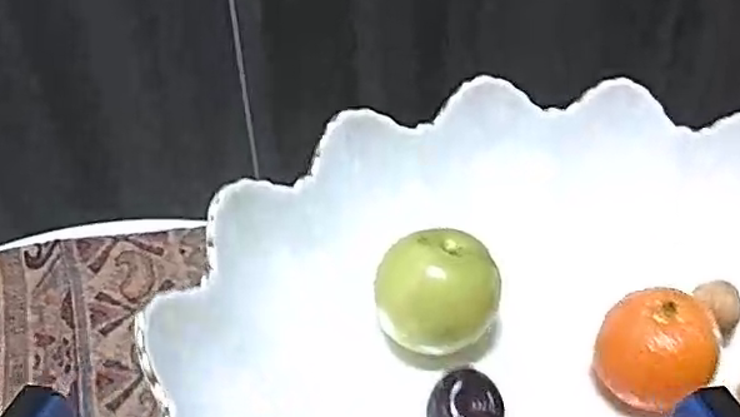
Teleop here, how wide is the green apple so I can set the jaws in millimeters? Just the number. 46
What's the camera's distance to the dark purple fruit at pixel (461, 411) in millimeters? Just the number. 251
Along the viewing direction, how far away is the green apple in millimeters? Just the number. 269
